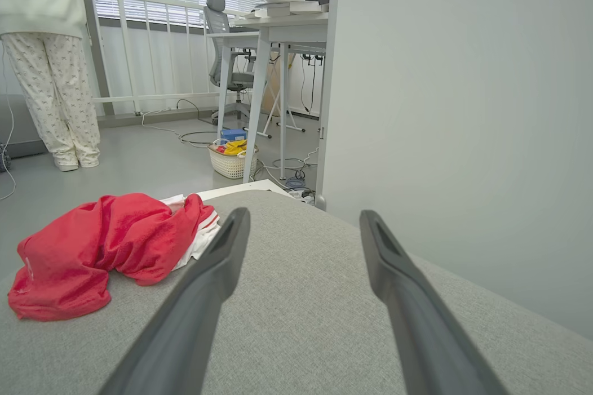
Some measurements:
Q: Looking at this picture, how long is the garment near (45,54) (centimetres)? No need to be exact. Write numbers in words.
A: sixty-eight centimetres
Q: Camera distance of the wicker basket (centimetres)? No need to be exact. Write numbers in words.
A: one hundred fifty-four centimetres
